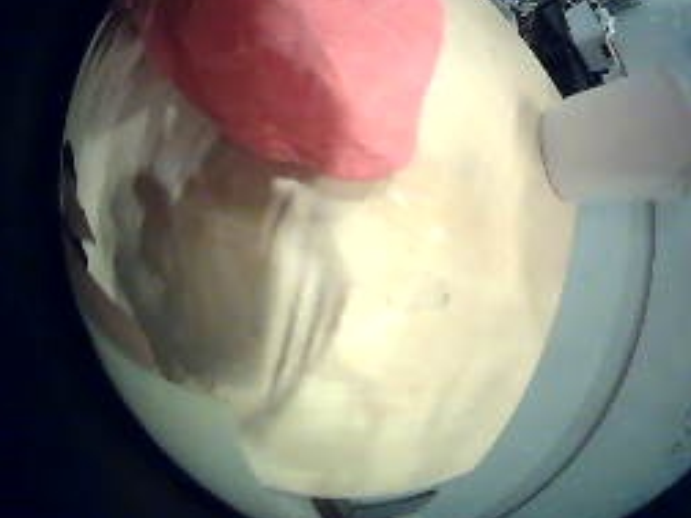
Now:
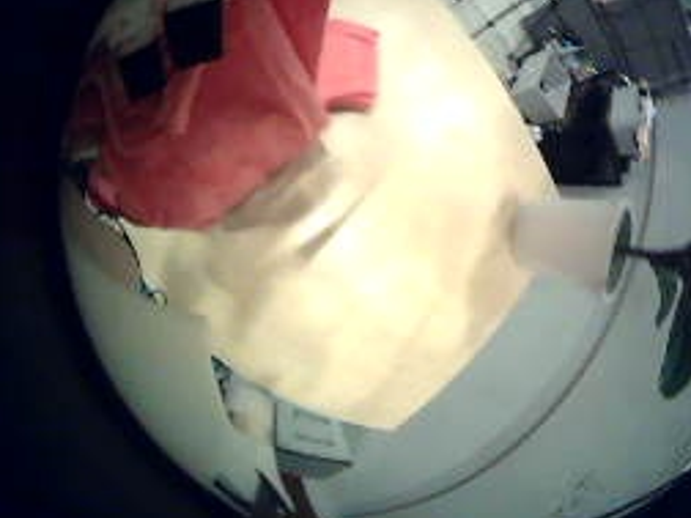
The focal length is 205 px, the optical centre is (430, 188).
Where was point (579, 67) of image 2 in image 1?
[519, 2]
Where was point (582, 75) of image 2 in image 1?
[525, 9]
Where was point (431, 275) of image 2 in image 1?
[462, 253]
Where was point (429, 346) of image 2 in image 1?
[491, 366]
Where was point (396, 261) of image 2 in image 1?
[384, 249]
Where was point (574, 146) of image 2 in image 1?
hidden
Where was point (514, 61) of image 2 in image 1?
hidden
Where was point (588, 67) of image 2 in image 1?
[527, 1]
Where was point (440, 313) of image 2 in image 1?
[493, 312]
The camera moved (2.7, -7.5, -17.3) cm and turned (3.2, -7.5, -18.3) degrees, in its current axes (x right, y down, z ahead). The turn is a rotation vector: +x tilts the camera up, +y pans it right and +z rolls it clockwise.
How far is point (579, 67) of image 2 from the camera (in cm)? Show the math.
Match in image 1: (519, 2)
Lens distortion: too large to triangulate
Depth by eye ≈ 126.0 cm
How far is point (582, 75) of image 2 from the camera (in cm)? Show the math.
Match in image 1: (525, 9)
Lens distortion: too large to triangulate
Depth by eye ≈ 125.2 cm
